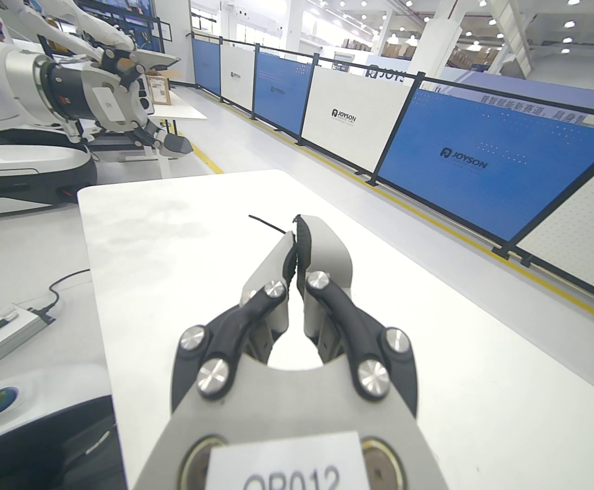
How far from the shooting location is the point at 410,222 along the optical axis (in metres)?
1.989

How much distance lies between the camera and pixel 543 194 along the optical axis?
63.23 inches

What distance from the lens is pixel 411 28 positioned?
440.5 cm

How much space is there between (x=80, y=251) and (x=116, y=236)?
1.023m

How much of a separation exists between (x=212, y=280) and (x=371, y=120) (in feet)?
8.424

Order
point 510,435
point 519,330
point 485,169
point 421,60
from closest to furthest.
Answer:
point 510,435 < point 519,330 < point 485,169 < point 421,60

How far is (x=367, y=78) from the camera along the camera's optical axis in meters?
2.231

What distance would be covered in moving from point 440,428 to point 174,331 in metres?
0.371

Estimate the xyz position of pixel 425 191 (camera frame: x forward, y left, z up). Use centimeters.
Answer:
(218.5, -130.1, 44.2)

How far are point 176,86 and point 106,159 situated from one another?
3.777 m

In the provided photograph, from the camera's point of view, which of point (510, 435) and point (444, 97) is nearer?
point (510, 435)

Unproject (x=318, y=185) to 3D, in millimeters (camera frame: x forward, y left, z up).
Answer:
(2224, -189, 508)

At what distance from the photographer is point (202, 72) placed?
446.8cm

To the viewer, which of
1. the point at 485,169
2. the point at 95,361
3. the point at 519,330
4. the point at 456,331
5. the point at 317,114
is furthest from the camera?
the point at 317,114

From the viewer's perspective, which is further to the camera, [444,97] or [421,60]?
[421,60]

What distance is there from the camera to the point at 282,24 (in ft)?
13.830

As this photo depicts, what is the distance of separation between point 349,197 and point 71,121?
6.757 ft

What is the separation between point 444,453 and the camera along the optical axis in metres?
0.245

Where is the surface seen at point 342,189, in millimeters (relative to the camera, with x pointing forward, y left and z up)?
(2260, -450, 476)

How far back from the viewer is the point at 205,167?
6.790 feet

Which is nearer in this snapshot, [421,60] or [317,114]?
[317,114]

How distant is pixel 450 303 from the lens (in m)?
0.436

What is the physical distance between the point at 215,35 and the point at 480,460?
5704mm
